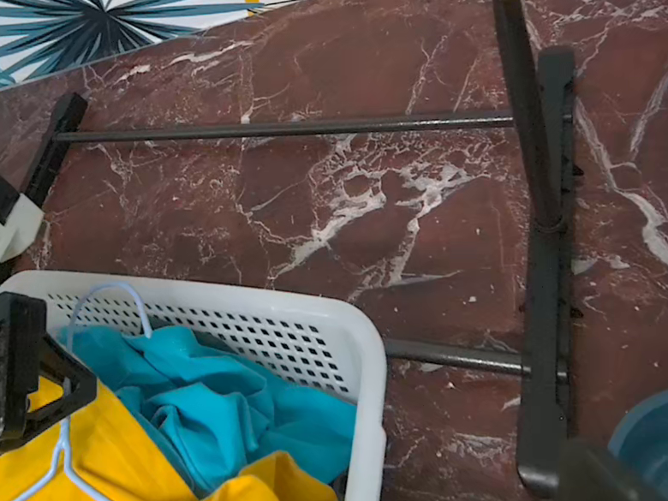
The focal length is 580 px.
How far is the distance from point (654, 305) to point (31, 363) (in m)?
0.377

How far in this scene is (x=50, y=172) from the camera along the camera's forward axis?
0.671 m

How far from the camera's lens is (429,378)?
1.434 feet

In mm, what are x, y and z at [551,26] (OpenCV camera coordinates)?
(193, -190, 517)

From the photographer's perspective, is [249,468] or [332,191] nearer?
[249,468]

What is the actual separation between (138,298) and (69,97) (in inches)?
15.81

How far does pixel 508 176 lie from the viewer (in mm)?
476

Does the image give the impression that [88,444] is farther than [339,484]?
No

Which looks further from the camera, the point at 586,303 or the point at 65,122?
the point at 65,122

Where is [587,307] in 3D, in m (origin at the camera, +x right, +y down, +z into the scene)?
(0.167, 0.031, 0.420)

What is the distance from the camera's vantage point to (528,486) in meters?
0.361

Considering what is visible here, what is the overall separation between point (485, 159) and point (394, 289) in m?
0.127

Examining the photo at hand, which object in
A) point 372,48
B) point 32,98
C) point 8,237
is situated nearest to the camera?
point 8,237

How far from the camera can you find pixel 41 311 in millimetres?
299

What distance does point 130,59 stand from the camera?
0.728 m

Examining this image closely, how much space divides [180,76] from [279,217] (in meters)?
0.256

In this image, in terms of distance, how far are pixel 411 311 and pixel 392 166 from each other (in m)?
0.125

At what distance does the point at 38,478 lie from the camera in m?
0.355

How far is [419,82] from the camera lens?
54.3 cm

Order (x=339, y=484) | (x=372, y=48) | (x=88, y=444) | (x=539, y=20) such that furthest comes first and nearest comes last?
1. (x=372, y=48)
2. (x=539, y=20)
3. (x=339, y=484)
4. (x=88, y=444)

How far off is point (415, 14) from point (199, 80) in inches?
10.22

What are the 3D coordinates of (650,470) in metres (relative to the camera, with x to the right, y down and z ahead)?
(0.174, 0.109, 0.370)

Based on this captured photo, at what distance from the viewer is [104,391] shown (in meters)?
0.379
